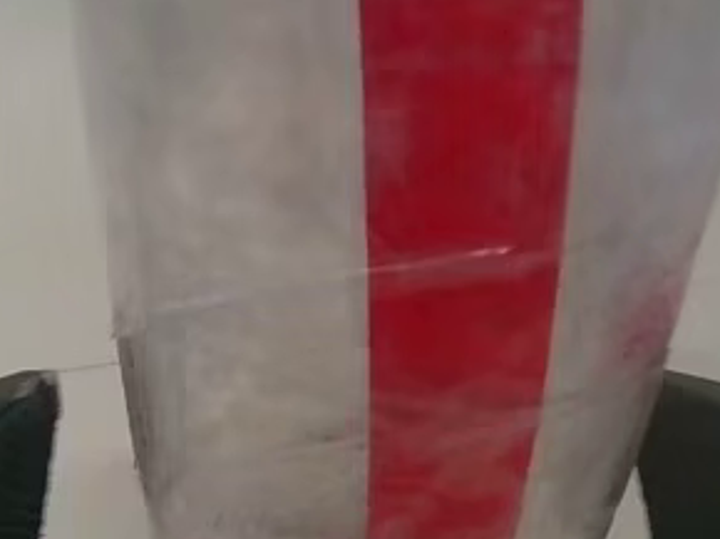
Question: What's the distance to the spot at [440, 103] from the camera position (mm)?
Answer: 63 millimetres

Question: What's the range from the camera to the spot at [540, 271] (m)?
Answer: 0.069 metres

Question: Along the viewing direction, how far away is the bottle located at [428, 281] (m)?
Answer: 0.067 metres

